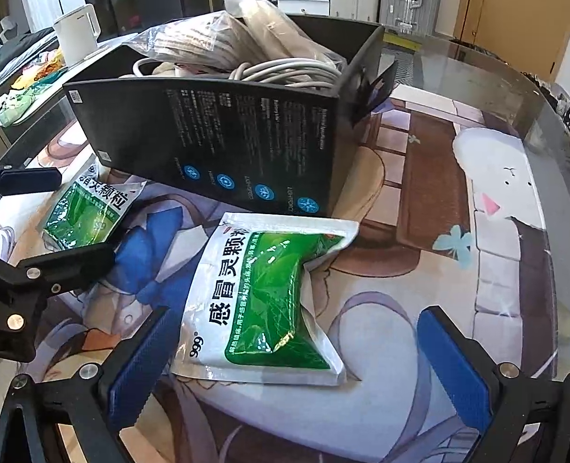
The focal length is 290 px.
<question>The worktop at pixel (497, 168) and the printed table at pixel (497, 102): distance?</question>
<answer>around 15.9cm</answer>
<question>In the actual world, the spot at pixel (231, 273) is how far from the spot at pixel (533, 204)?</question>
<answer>around 20.0cm</answer>
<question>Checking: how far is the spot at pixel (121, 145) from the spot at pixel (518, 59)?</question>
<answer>around 253.0cm</answer>
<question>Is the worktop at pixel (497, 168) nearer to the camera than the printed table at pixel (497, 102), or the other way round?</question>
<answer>the worktop</answer>
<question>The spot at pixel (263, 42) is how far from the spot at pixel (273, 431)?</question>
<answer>around 16.9cm</answer>
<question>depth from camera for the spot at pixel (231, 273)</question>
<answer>around 11.6cm</answer>
